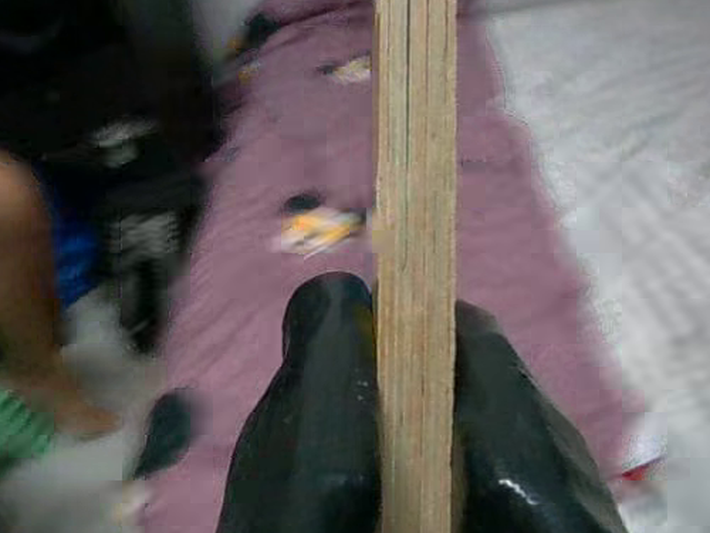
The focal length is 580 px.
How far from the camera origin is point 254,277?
0.637m

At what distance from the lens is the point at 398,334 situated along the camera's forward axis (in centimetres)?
6.8

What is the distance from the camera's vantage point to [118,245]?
1.024 meters

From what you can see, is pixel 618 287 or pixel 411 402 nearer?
pixel 411 402

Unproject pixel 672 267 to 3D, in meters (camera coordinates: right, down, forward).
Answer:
(0.314, 0.001, 0.570)

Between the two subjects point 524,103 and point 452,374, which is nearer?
point 452,374

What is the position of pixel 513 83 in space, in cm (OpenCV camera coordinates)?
(26.2, -30.4, 95.9)

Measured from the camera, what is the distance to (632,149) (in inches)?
29.46

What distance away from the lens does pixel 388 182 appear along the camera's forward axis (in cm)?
7.3

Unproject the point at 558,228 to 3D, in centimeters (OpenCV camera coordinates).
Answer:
(22.6, -4.2, 64.1)

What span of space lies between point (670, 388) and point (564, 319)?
98mm

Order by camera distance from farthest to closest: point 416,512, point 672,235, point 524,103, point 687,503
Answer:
point 524,103, point 672,235, point 687,503, point 416,512

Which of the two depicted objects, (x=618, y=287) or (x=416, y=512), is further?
(x=618, y=287)

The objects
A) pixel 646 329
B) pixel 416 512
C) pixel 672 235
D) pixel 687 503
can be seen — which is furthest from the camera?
pixel 672 235

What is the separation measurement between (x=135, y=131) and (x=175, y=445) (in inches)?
28.16

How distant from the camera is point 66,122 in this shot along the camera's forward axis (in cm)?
98.5

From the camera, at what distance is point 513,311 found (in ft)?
1.697

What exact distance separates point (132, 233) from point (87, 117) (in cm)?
21.1

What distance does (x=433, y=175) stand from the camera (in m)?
0.070

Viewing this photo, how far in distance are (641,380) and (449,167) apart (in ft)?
1.552

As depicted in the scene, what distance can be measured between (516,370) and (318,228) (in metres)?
0.632

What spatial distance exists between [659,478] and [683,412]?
0.064 metres

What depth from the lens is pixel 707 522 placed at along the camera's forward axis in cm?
37.9
